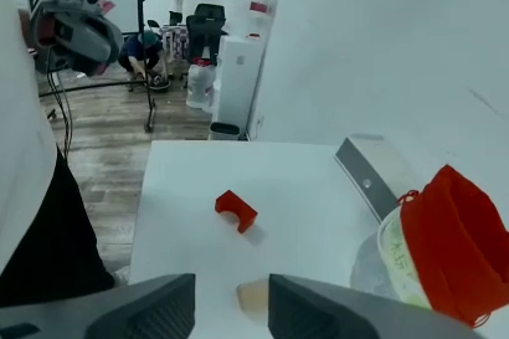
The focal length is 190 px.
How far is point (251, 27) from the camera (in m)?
1.060
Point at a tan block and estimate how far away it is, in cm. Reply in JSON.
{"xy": [253, 296], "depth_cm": 19.7}
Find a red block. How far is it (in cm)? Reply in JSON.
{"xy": [235, 209], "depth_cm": 29.3}
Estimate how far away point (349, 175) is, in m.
0.404
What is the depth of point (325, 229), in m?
0.304
